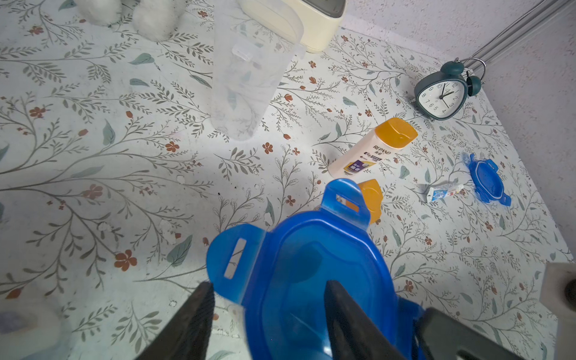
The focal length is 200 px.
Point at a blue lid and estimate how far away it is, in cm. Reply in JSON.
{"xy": [484, 175], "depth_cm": 43.5}
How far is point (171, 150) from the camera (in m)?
0.25
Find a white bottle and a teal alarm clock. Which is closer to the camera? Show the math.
White bottle: at (388, 138), depth: about 22.1 cm
Teal alarm clock: at (442, 90), depth: about 40.6 cm
Compare the depths: 22.1 < 40.6
Closer to the camera: white bottle
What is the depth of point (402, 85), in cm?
46.2
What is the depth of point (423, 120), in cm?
44.1
